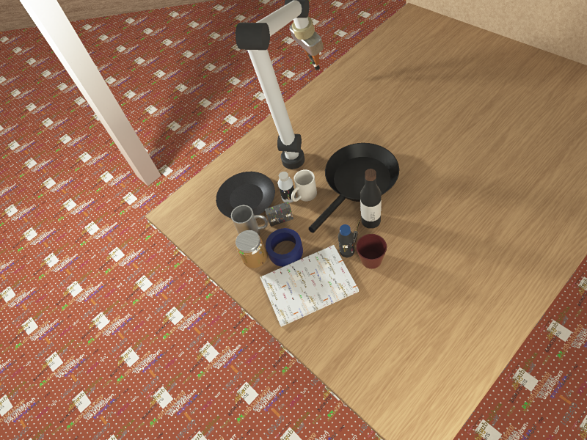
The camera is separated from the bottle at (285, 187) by 145 centimetres.
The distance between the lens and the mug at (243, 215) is 144 centimetres.
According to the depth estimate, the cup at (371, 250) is 136 centimetres from the camera.
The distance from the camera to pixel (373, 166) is 154 centimetres.
